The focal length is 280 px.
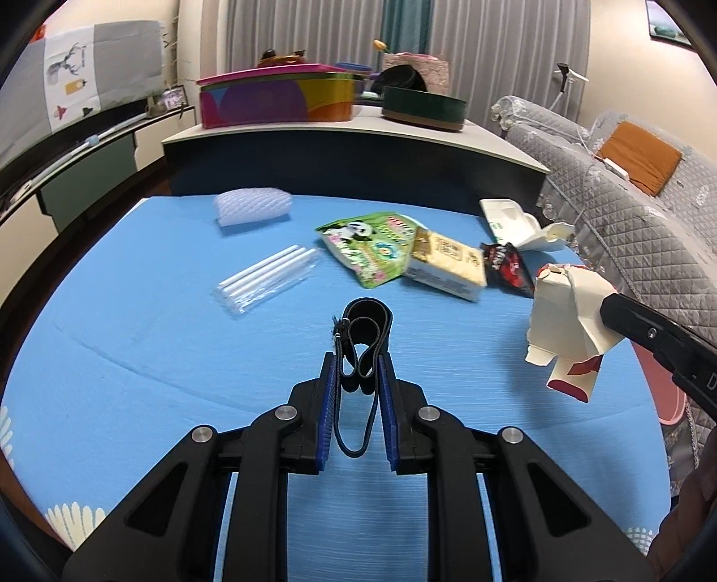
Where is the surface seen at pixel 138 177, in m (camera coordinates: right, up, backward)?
(-1.228, 0.637, -1.067)

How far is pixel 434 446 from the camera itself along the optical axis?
0.067 meters

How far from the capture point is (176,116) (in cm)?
108.4

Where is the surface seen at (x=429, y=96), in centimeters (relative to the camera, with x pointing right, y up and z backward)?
(10.2, 28.3, -31.8)

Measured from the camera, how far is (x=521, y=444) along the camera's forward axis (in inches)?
2.31

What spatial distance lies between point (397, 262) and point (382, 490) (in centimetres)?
19.1

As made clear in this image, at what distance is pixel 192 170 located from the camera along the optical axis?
0.338 m

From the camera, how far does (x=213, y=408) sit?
14.8 centimetres

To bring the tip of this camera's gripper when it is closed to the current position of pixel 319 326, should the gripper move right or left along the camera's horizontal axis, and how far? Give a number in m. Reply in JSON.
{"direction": "left", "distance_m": 0.029}

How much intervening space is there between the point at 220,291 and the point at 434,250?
7.43 inches

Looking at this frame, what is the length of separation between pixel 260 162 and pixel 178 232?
0.144 meters

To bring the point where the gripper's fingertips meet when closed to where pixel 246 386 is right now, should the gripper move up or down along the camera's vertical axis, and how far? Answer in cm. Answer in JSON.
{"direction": "down", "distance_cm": 2.7}

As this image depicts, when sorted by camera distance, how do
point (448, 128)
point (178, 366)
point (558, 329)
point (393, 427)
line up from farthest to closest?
point (448, 128), point (178, 366), point (558, 329), point (393, 427)

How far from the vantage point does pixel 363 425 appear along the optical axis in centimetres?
15.3

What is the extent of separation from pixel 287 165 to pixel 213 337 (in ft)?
0.825

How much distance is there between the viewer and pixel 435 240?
241mm

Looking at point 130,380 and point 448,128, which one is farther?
point 448,128

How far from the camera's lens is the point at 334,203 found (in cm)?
34.7

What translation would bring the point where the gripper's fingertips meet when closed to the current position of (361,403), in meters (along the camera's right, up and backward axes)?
(0.002, -0.035, -0.033)

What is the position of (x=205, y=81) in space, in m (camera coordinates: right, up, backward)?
(-0.222, 0.303, -0.263)

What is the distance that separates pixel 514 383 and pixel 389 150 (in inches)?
11.46

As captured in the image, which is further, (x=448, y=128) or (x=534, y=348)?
(x=448, y=128)

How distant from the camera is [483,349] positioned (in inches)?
7.81

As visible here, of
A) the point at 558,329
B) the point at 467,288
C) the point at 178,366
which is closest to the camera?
the point at 558,329

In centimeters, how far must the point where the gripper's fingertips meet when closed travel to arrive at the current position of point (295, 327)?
8.6

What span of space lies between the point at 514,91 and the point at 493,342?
7.602 ft
